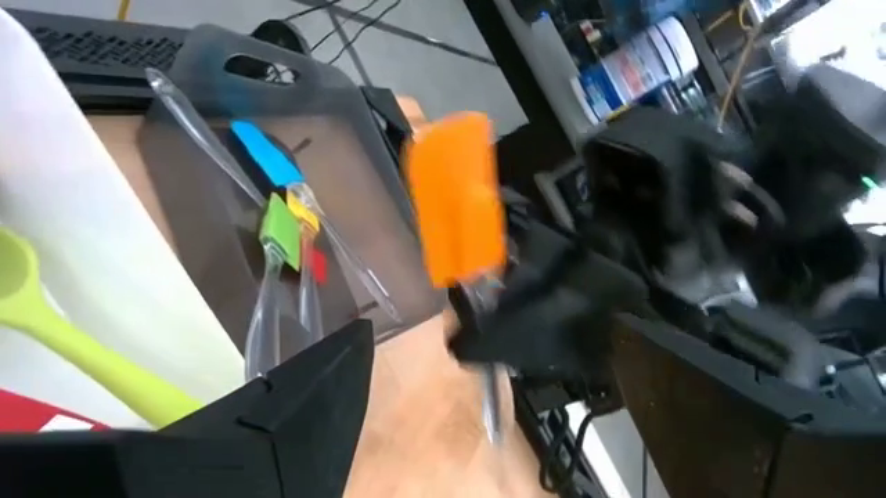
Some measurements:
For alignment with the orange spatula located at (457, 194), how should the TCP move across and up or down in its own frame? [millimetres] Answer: It's 7mm left and 22mm up.
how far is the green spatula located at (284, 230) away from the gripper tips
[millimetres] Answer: 201mm in a straight line.
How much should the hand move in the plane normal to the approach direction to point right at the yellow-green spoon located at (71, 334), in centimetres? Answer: You'd move 14.2cm left and 2.5cm down.
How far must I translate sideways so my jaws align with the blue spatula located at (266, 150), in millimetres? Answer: Just about 141mm left.
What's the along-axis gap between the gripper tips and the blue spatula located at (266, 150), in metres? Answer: 0.232m ahead.
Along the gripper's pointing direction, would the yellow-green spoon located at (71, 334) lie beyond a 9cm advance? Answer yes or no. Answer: no
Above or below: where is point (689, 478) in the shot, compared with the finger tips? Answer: In the shot, point (689, 478) is below the finger tips.
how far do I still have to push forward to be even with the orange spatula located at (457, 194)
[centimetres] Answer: It's 5.4cm.
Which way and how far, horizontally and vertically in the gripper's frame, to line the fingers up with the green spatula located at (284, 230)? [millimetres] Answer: Shift 110mm left and 25mm down.
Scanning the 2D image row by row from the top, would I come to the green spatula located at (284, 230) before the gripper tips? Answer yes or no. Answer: Yes.
